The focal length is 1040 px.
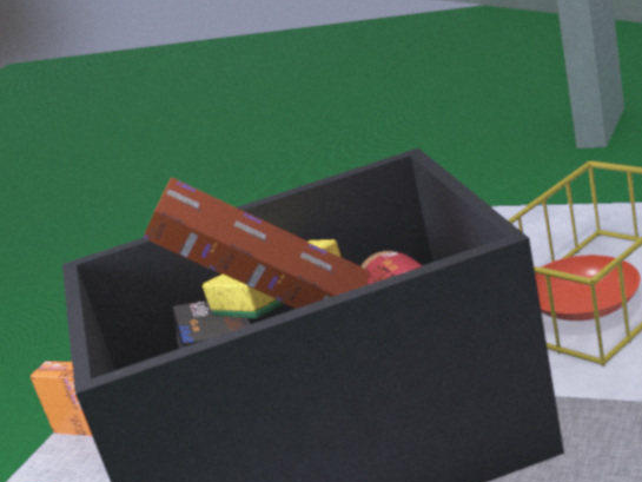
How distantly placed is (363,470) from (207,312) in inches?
8.87

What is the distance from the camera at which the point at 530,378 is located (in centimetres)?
89.4

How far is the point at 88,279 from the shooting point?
101.8 cm

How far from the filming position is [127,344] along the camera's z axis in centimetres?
105.4

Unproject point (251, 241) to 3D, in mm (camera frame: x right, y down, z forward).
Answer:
(-61, 0, 911)

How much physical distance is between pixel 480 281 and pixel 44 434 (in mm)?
2033

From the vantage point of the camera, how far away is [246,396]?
827 millimetres

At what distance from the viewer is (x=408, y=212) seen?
1.084 m

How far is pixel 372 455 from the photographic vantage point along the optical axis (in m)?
0.880

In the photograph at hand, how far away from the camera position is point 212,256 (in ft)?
2.979

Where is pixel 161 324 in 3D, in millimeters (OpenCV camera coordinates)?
(-163, 86, 1056)

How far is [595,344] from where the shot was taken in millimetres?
1077

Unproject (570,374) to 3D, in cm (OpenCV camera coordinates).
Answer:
(24.9, 13.3, 104.1)

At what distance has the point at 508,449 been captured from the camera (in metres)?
0.916

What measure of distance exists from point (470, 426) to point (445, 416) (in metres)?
0.027
